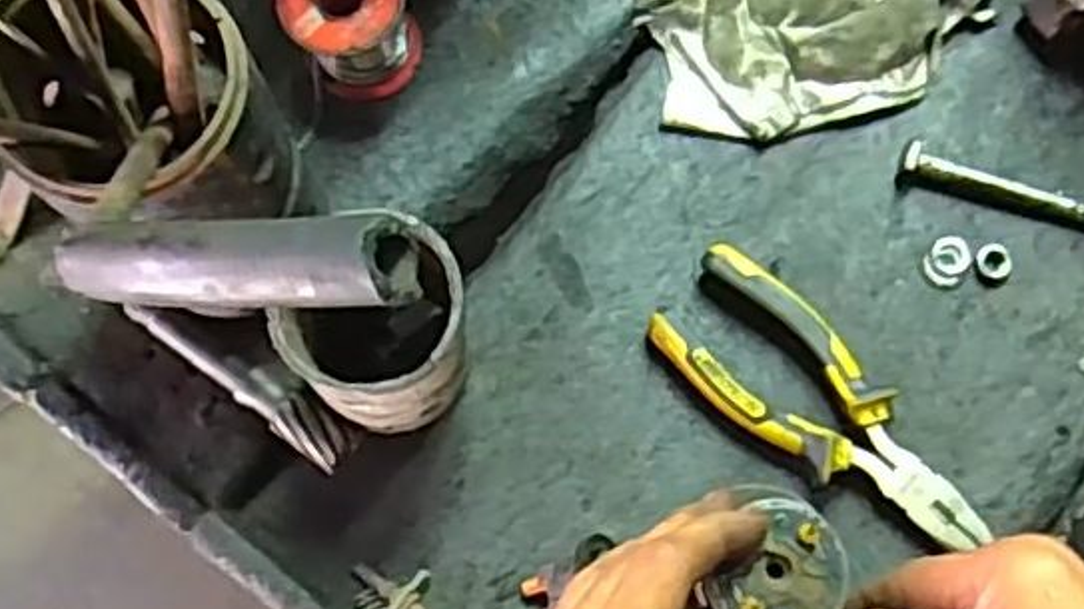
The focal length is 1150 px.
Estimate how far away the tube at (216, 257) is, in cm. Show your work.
Opposite edges: (55, 274), (417, 260)
Actual size ≈ 7.3 cm
Size in the image = √((417 − 55)² + (274 − 260)²) = 362 px
Distance = focal length × actual size / size in the image = 1150 × 7.3 / 362 = 23.2 cm
